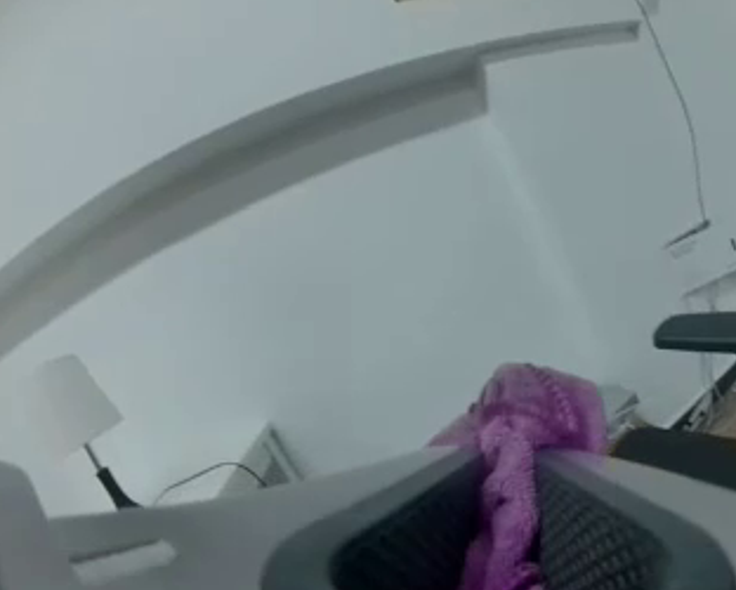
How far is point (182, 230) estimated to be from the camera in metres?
0.988

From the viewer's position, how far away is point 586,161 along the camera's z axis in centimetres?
86.2

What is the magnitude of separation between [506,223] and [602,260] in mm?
318

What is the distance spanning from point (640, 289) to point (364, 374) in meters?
0.860

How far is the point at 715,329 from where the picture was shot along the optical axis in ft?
0.993

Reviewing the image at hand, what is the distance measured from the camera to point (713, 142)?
696mm

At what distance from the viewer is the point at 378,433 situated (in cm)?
98.9

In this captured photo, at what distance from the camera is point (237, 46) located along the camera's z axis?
2.724ft

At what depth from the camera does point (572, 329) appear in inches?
37.03

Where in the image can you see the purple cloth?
(510,506)

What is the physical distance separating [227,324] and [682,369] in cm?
138.5

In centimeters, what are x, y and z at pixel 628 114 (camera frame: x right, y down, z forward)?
(77.3, -58.3, 82.2)

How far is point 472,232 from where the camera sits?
95.1cm

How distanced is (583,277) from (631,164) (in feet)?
1.326

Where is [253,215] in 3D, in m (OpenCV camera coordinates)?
(-0.307, -0.201, 0.975)
